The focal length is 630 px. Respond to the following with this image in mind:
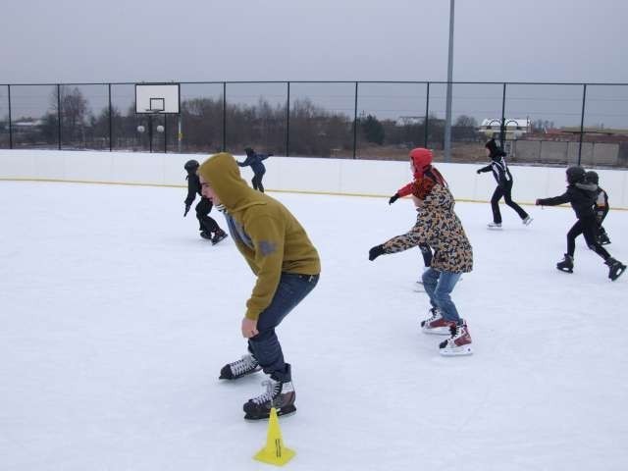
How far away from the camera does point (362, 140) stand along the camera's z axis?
1880 centimetres

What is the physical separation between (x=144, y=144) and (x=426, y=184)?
57.3 ft

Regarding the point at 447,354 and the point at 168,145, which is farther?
the point at 168,145

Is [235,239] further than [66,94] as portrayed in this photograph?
No

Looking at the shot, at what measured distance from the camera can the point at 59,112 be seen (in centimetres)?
1952

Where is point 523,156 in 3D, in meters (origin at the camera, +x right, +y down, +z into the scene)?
(6.51, -2.46, 19.45)

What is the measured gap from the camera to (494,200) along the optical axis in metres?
10.0

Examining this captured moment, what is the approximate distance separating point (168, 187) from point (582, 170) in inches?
460

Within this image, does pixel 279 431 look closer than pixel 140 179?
Yes

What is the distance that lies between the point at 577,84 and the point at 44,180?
1447 centimetres

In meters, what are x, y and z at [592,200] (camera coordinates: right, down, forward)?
(2.93, -0.37, 6.59)

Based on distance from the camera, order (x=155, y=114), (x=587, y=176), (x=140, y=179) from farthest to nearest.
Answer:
(x=155, y=114)
(x=140, y=179)
(x=587, y=176)

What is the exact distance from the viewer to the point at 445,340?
4445 mm

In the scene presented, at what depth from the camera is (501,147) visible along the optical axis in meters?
15.0

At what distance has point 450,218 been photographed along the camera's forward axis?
4.20 m

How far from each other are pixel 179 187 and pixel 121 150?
4389 millimetres

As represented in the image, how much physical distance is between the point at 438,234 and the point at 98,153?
14778 millimetres

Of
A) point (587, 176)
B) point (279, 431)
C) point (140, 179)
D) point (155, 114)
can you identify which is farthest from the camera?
point (155, 114)

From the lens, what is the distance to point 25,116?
1998 centimetres

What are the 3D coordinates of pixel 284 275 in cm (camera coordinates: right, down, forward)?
(-15, 20, 310)

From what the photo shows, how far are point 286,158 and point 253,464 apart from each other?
1334 centimetres

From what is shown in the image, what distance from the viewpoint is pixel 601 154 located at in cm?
1950

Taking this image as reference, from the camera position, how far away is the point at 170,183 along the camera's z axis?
54.0ft
